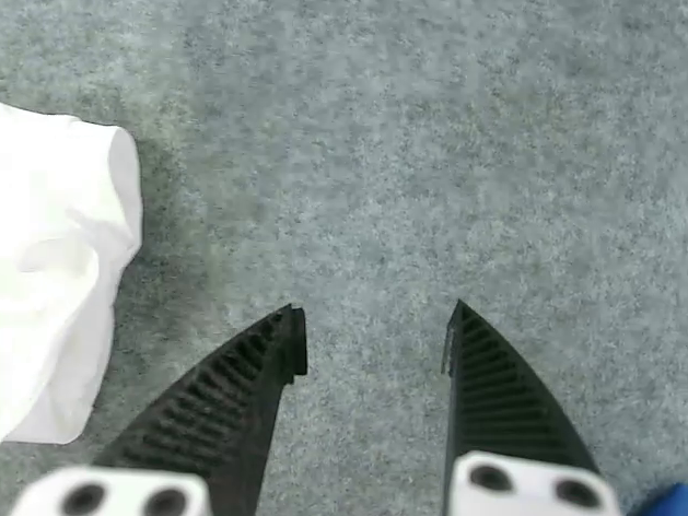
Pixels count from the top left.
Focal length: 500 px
Who's farther from the camera here, pixel (404, 442) or pixel (80, 90)?
pixel (404, 442)
Between pixel (585, 490) and pixel (193, 151), which is nearer the lens?
pixel (585, 490)
Estimate depth: pixel (503, 315). (Unit: cm)
23.5 cm
Tell me if pixel (200, 140) is nearer to the camera than 50 cm. Reply YES or NO.
YES
So how far away from us is pixel (94, 196) in this picture in cm?
19.0 cm
how far away is pixel (193, 151) from pixel (503, 315)
(Unit: cm)
15.9 cm
If you measured straight from pixel (585, 490) to pixel (200, 140) with a ruler, what would you get in cm?
18.7 cm
